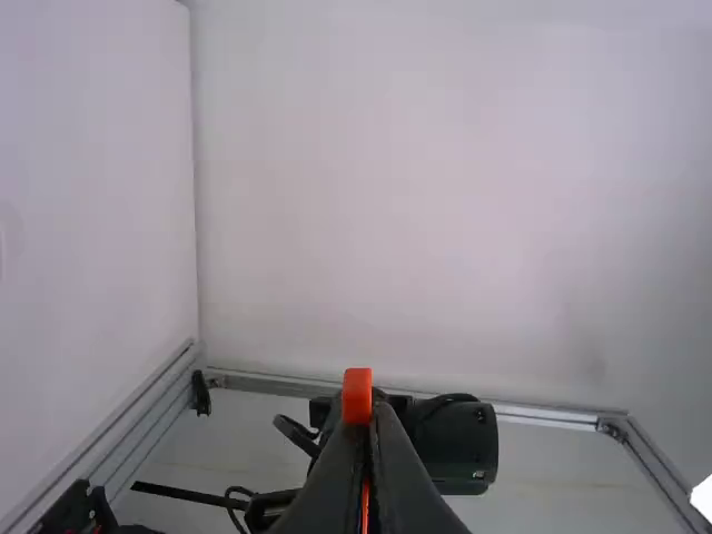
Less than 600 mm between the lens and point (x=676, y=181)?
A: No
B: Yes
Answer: A
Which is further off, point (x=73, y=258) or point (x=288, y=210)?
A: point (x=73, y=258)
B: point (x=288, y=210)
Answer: B
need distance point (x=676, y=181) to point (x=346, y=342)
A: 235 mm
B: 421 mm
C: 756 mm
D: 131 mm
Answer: C
